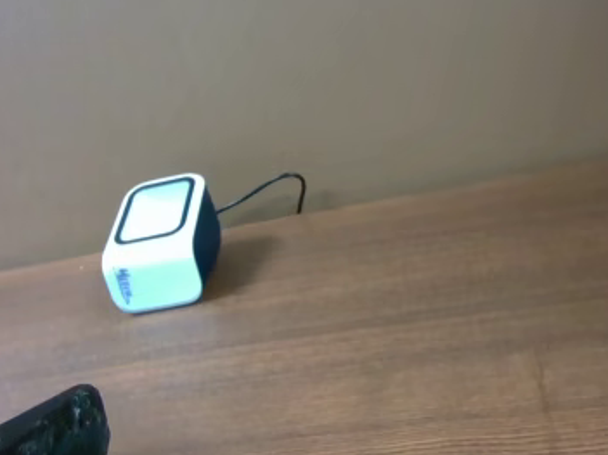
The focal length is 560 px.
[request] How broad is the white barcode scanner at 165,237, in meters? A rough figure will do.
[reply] 0.11 meters
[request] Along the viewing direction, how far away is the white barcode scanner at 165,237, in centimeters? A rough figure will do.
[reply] 51 centimeters
